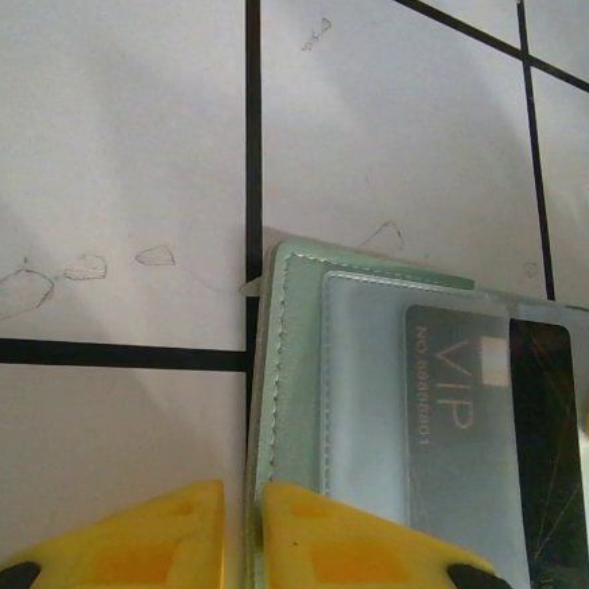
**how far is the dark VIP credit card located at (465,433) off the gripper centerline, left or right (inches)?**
1.9 right

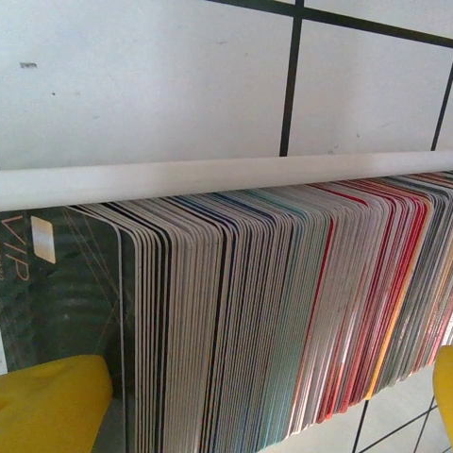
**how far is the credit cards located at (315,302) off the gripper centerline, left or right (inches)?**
0.6 right

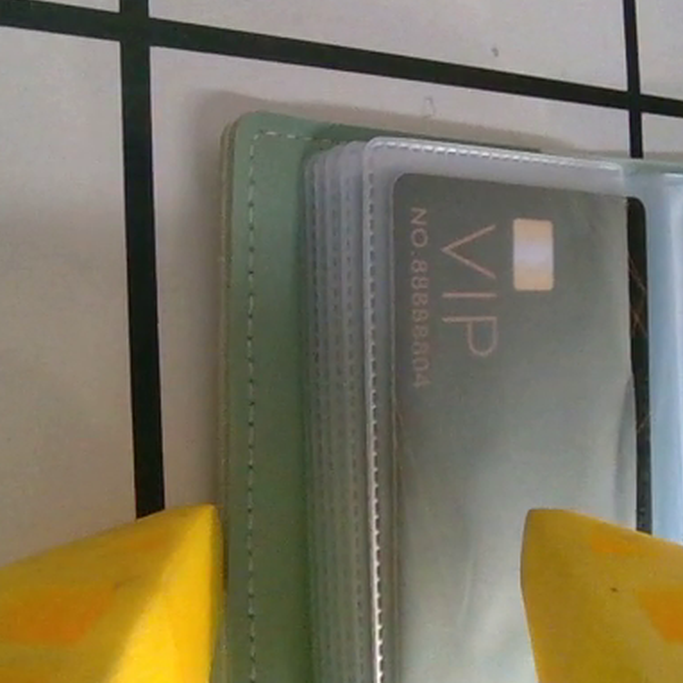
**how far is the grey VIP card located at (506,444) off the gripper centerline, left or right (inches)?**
0.8 right

